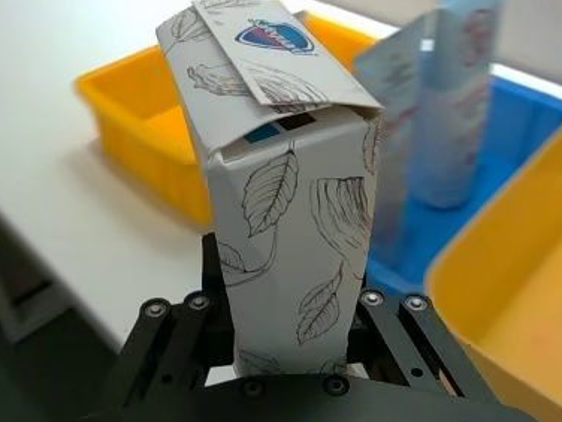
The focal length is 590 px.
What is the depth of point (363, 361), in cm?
15.3
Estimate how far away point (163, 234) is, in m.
0.479
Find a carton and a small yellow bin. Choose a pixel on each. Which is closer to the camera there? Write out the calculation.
Carton: at (283, 124), depth ~ 10.9 cm
Small yellow bin: at (130, 95), depth ~ 55.0 cm
Compare the depths: 10.9 < 55.0
Answer: carton
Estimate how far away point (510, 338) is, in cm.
37.5
